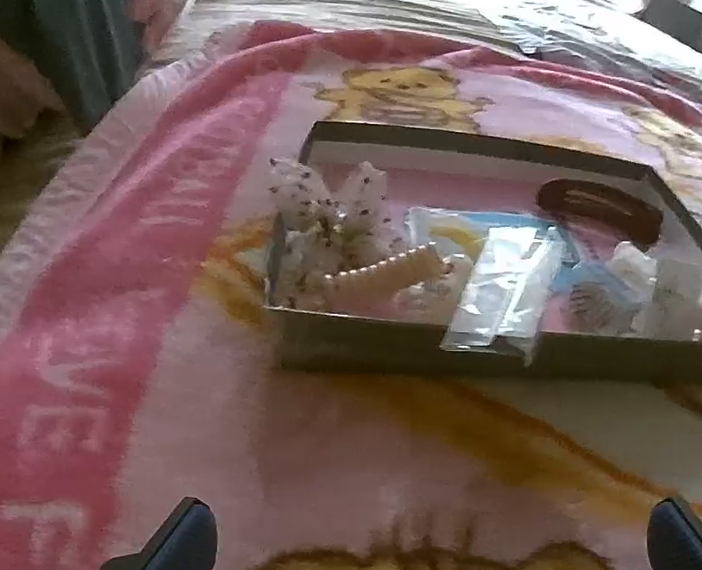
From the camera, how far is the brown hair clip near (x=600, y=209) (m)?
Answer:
0.391
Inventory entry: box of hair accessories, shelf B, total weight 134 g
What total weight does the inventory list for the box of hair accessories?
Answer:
134 g
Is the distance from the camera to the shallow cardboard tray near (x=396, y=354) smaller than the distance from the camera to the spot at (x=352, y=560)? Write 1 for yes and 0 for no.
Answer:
0
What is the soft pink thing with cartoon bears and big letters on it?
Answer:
A blanket
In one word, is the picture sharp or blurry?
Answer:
Blurry
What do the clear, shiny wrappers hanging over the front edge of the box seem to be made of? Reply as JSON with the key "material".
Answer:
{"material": "plastic"}
